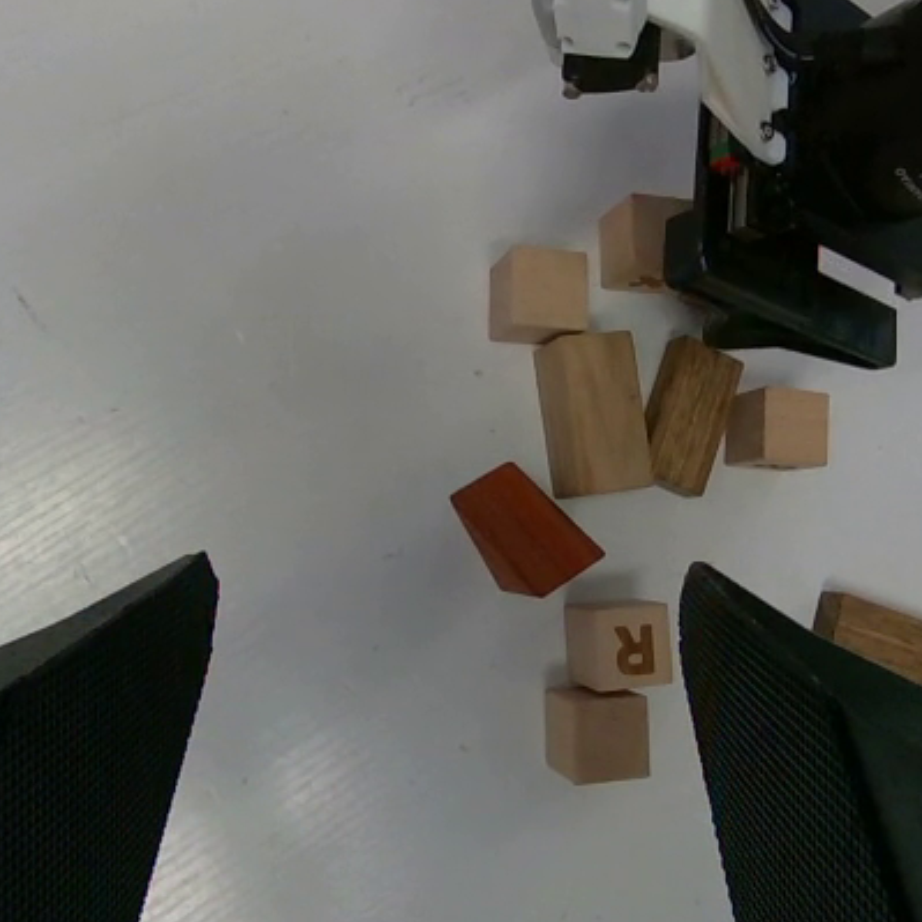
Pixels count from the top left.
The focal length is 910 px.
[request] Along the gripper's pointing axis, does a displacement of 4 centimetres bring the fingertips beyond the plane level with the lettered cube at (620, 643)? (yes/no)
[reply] No.
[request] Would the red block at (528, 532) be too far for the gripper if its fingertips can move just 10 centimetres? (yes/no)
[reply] Yes.
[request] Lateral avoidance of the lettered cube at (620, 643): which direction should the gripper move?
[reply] left
